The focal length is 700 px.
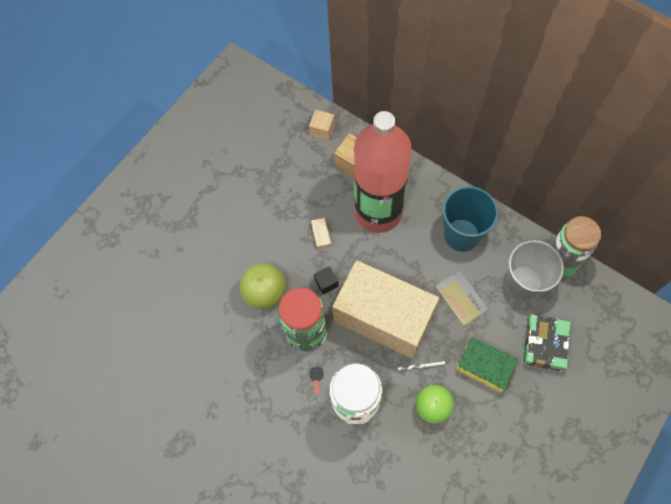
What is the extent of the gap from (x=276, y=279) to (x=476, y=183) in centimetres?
99.2

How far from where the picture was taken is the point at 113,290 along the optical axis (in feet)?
4.074

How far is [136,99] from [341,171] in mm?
1292

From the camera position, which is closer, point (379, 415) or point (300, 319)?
point (300, 319)

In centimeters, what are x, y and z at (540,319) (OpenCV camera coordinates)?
(34.7, 11.5, 116.7)

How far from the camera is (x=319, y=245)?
1.244 m

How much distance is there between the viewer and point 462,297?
121.6 centimetres

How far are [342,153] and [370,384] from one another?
1.455ft

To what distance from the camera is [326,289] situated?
3.971 feet

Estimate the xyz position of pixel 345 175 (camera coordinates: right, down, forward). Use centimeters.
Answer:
(1.9, -14.3, 130.9)

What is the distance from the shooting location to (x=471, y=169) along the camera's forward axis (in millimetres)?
1945

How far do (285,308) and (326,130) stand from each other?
39.6 cm

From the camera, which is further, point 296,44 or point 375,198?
point 296,44

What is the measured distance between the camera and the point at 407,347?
1125 mm

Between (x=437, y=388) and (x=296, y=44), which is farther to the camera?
(x=296, y=44)

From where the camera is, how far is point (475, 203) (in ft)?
3.964

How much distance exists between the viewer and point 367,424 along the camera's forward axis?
1144 mm
